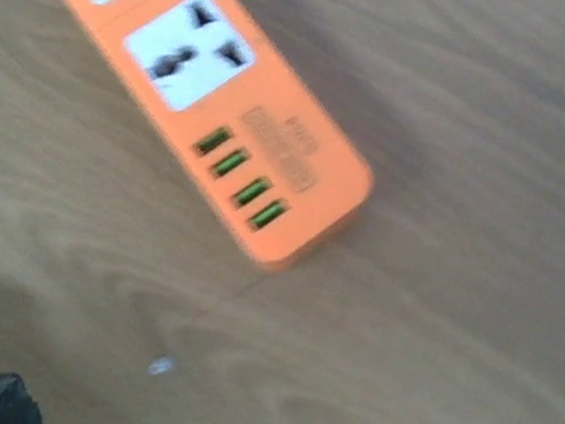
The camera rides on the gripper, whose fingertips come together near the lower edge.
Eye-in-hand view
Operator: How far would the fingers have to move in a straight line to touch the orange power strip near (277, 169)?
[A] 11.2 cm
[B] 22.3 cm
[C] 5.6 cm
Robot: [A] 11.2 cm
